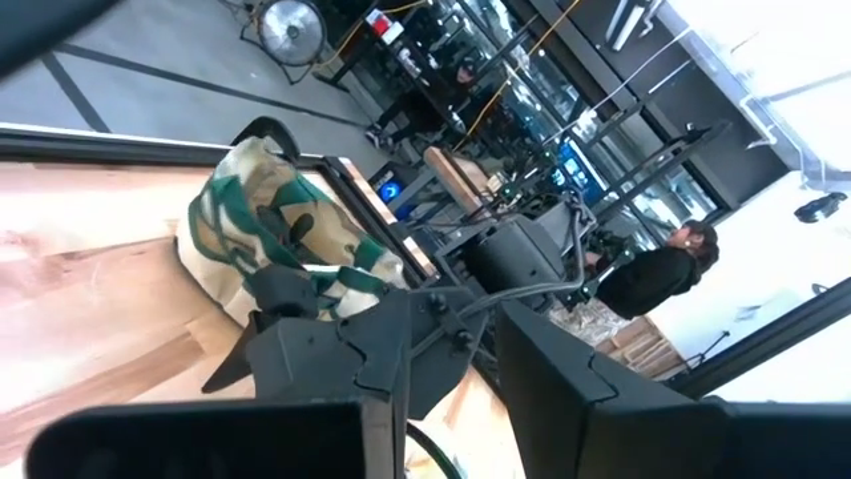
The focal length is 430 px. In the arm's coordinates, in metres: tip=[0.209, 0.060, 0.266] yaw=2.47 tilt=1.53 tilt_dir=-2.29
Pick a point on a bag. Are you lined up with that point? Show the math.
Bag: at (261, 221)
Spot straight below the gripper: below the image
Gap right in the image ≈ -0.055 m
Gap up in the image ≈ 0.262 m
Image right, in the arm's axes = (cos(yaw), sin(yaw)) = (cos(2.47), sin(2.47)) = (-0.783, 0.622)
Image up, in the arm's axes = (-sin(yaw), cos(yaw)) = (-0.622, -0.783)
Move = gap right × image right + gap up × image up = -0.055 × (-0.783, 0.622) + 0.262 × (-0.622, -0.783) = (-0.120, -0.239) m
New position = tip + move = (0.209, 0.060) + (-0.120, -0.239) = (0.089, -0.179) m
Length of the move = √((-0.120)² + (-0.239)²) = 0.267 m
Lined up (within 0.02 m)? 0.267 ≥ 0.02, so no
